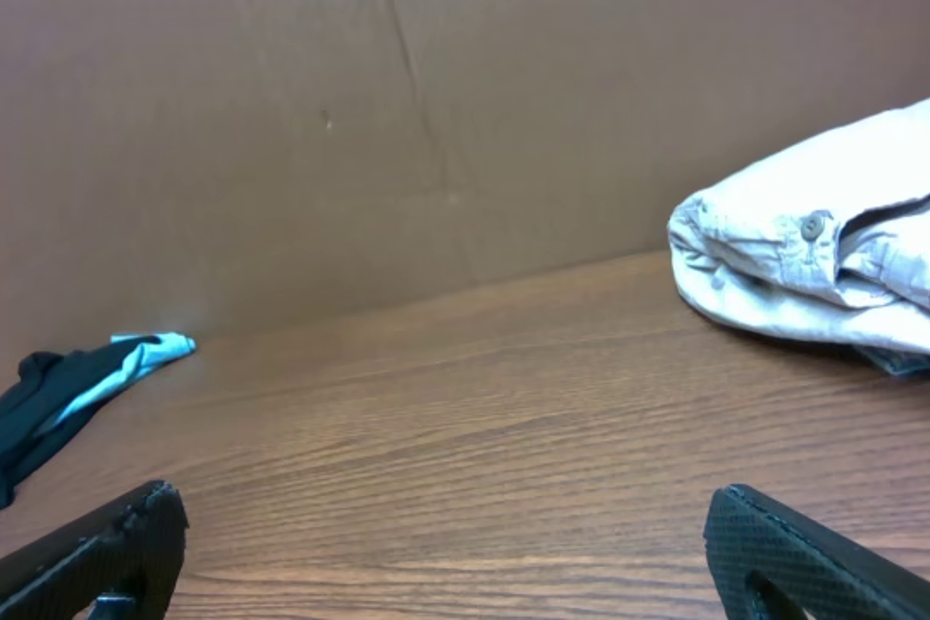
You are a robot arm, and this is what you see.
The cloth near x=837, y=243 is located 14in from the end effector's fingertips.
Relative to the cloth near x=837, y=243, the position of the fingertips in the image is lower.
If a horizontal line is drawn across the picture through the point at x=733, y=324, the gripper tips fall below it.
